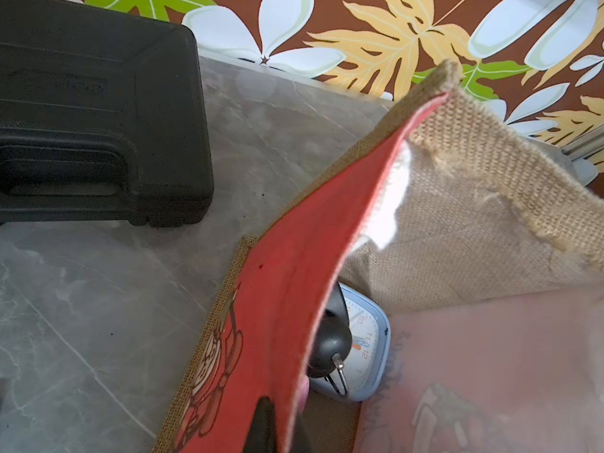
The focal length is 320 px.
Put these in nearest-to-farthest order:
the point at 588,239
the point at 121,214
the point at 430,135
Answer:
the point at 430,135, the point at 588,239, the point at 121,214

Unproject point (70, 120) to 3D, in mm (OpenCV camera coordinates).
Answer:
(-179, -76, 235)

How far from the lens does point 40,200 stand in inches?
9.00

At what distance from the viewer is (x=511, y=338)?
240 mm

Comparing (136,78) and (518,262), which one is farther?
(136,78)

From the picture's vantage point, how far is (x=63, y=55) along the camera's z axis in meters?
0.25

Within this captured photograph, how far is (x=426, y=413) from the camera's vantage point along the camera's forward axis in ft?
0.87

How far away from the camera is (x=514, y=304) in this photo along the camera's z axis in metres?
0.25

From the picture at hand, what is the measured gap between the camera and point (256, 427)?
7.8cm

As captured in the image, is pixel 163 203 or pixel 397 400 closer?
pixel 163 203

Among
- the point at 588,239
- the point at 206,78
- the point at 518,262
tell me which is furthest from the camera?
the point at 206,78

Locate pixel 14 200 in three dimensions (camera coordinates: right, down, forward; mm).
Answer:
(-213, -18, 220)

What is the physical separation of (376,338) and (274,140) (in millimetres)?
246

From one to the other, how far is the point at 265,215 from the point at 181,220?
0.10 meters

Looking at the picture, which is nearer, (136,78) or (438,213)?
(438,213)

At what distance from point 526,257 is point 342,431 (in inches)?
8.30

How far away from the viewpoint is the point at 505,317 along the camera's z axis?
0.814 feet

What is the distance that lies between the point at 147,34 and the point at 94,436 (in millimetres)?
327

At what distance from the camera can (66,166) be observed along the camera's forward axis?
0.808ft

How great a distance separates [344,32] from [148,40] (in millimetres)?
267

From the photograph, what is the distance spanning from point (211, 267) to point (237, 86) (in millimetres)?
228

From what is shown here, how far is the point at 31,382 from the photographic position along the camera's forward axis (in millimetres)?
219

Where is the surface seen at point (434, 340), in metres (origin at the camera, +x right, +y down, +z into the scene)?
(0.112, 0.093, 0.287)
